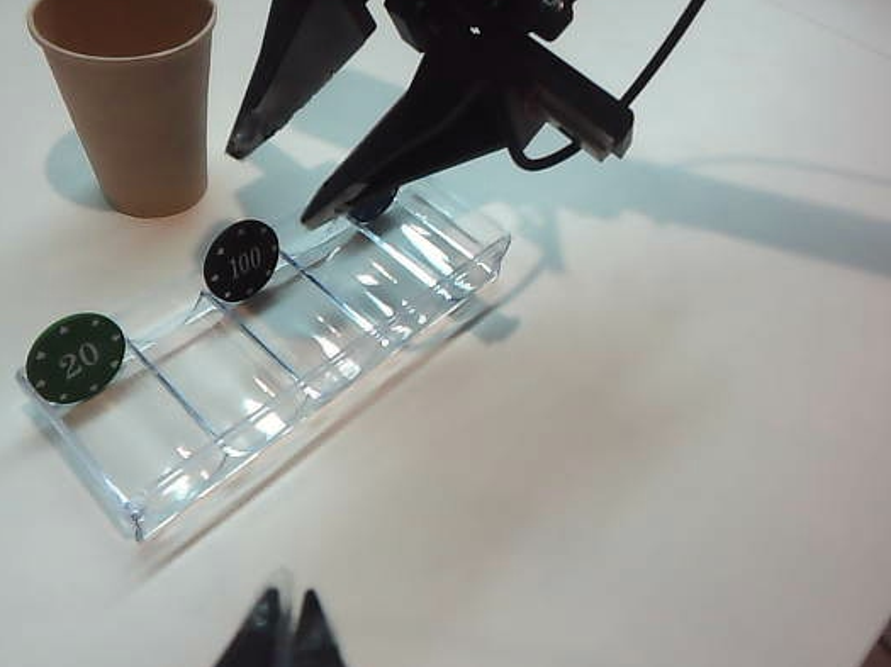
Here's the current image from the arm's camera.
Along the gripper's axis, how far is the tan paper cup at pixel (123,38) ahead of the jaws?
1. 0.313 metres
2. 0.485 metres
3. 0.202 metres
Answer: 1. 0.313 metres
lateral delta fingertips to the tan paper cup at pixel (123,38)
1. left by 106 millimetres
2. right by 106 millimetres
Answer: 1. left by 106 millimetres
